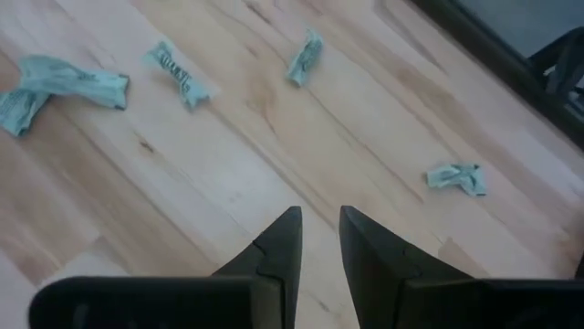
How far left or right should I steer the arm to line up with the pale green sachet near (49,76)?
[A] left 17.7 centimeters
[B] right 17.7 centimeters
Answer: A
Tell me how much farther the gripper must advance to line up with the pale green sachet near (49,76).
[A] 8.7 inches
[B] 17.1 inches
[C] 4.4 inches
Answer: C
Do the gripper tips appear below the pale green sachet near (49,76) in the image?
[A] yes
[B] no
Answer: A
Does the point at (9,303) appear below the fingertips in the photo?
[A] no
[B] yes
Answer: B
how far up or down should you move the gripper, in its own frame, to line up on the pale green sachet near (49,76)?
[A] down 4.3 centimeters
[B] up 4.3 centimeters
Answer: B
